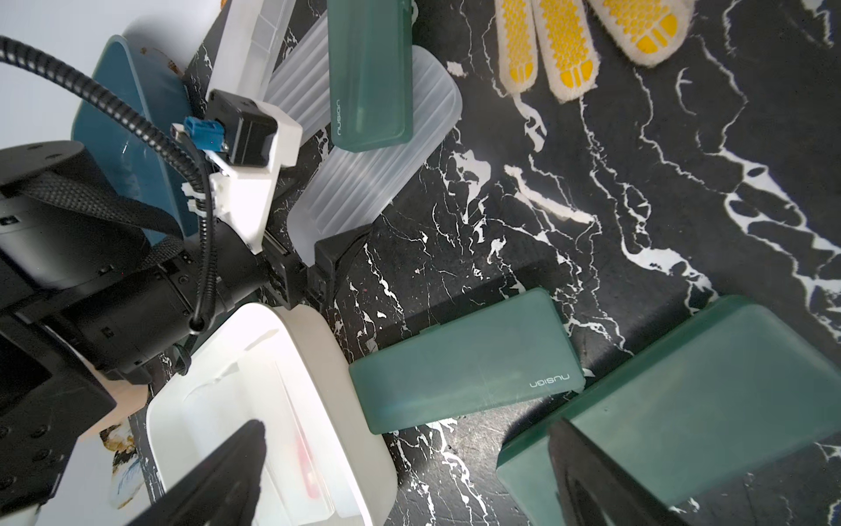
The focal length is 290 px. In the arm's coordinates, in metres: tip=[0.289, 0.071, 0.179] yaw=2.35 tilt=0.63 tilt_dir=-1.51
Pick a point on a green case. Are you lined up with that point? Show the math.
Green case: pixel (495, 358)
Spot straight below the gripper: (501, 327)
Gap right in the picture ≈ -0.004 m
Gap up in the picture ≈ -0.023 m
Picture right, in the arm's axes = (cos(yaw), sin(yaw)) = (cos(2.35), sin(2.35)) = (-0.703, 0.711)
Picture up, in the arm's axes = (-sin(yaw), cos(yaw)) = (-0.711, -0.703)
Move = gap right * picture right + gap up * picture up = -0.004 * (-0.703, 0.711) + (-0.023) * (-0.711, -0.703) = (0.019, 0.013) m
New position = tip + move = (0.289, 0.071) + (0.019, 0.013) = (0.308, 0.084) m
Distance to move = sqrt(0.019^2 + 0.013^2) = 0.023 m
Lined up (within 0.02 m)? 0.023 >= 0.02, so no
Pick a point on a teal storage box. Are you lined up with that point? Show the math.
Teal storage box: pixel (728, 393)
Spot straight below the gripper: (501, 327)
Gap right in the picture ≈ 0.122 m
Gap up in the picture ≈ -0.018 m
Picture right, in the arm's axes = (cos(yaw), sin(yaw)) = (cos(2.35), sin(2.35)) = (-0.703, 0.711)
Picture up, in the arm's axes = (-sin(yaw), cos(yaw)) = (-0.711, -0.703)
Move = gap right * picture right + gap up * picture up = 0.122 * (-0.703, 0.711) + (-0.018) * (-0.711, -0.703) = (-0.073, 0.099) m
New position = tip + move = (0.289, 0.071) + (-0.073, 0.099) = (0.216, 0.170) m
Distance to move = sqrt((-0.073)^2 + 0.099^2) = 0.123 m
Lined up (within 0.02 m)? 0.123 >= 0.02, so no
